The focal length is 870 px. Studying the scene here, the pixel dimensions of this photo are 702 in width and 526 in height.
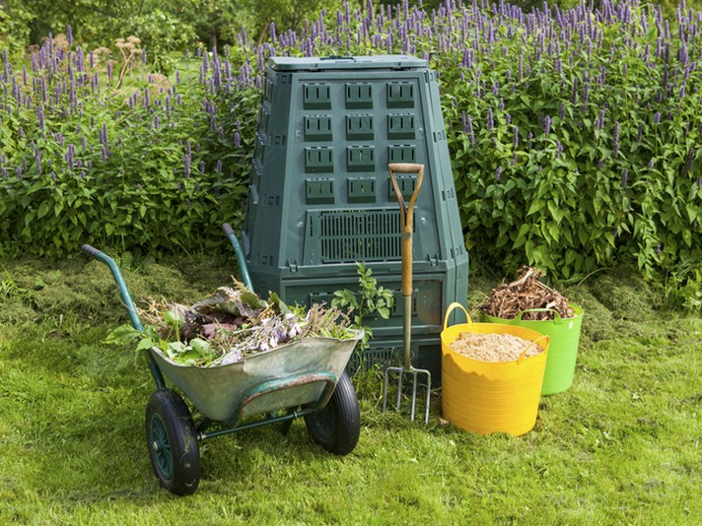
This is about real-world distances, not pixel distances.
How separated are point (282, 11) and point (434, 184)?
403 inches

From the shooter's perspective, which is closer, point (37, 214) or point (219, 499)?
point (219, 499)

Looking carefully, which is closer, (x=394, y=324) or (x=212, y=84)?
(x=394, y=324)

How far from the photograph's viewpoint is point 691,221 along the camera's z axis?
5355mm

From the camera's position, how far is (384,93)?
4042mm

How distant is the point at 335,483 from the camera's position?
11.6 ft

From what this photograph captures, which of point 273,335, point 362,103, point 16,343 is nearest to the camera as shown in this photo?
point 273,335

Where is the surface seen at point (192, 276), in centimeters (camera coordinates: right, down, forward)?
(-96, 8, 527)

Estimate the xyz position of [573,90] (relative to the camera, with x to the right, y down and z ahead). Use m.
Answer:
(1.34, -1.05, 5.26)

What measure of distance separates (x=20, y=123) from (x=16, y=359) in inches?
68.3

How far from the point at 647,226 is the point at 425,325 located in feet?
6.34

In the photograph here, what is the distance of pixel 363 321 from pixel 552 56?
93.0 inches

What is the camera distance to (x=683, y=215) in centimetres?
543

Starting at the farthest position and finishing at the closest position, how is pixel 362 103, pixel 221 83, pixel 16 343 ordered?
pixel 221 83 → pixel 16 343 → pixel 362 103

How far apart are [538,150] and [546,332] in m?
1.49

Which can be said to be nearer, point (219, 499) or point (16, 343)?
point (219, 499)

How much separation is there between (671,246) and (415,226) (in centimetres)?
225

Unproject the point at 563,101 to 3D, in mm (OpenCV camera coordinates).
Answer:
(1273, -966, 5209)

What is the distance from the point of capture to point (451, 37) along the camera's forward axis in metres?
5.64

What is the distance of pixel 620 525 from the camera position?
323 cm

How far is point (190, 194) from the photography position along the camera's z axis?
521cm

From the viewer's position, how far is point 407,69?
4.05 meters

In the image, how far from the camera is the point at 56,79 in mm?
5840
